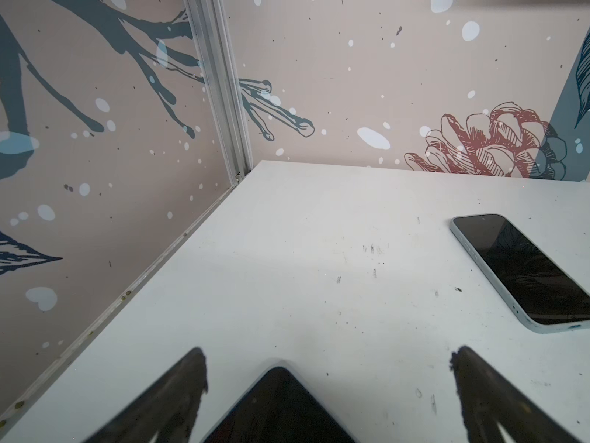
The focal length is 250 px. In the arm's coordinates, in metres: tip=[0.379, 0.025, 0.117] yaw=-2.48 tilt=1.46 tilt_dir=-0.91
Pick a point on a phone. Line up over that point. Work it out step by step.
Phone: pixel (547, 300)
Where the gripper would land: below the image
Offset right in the image ≈ 0.202 m
Offset up in the image ≈ 0.096 m
Image right, in the arm's axes = (cos(yaw), sin(yaw)) = (cos(-2.48), sin(-2.48)) = (-0.789, -0.614)
Image up, in the arm's axes = (-sin(yaw), cos(yaw)) = (0.614, -0.789)
Move = offset right * image right + offset up * image up = 0.202 * (-0.789, -0.614) + 0.096 * (0.614, -0.789) = (-0.100, -0.200) m
Goal = tip + move = (0.379, 0.025) + (-0.100, -0.200) = (0.279, -0.175) m
Distance to move = sqrt((-0.100)^2 + (-0.200)^2) = 0.224 m
Already lined up (within 0.02 m)? 0.224 >= 0.02, so no
